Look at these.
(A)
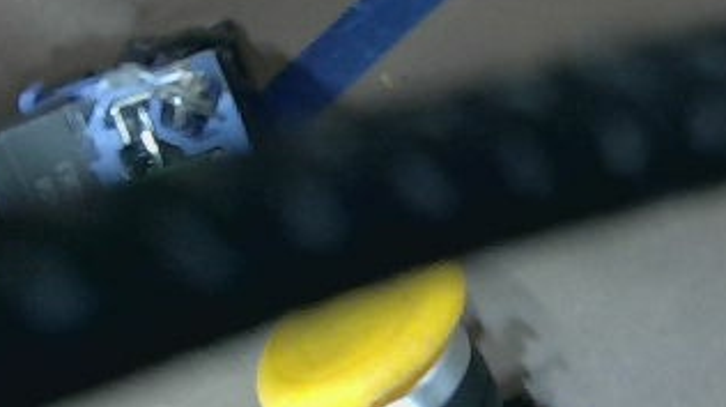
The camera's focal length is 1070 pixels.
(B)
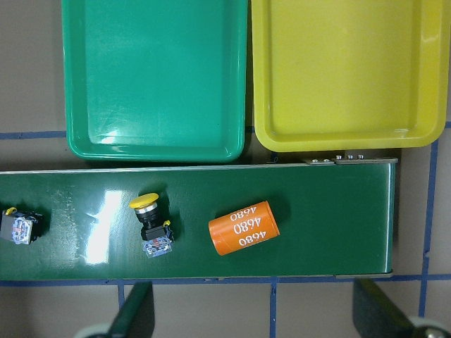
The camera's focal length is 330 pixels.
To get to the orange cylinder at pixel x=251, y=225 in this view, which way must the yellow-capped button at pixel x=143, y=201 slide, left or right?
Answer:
Right.
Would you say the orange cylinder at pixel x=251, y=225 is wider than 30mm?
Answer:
Yes.
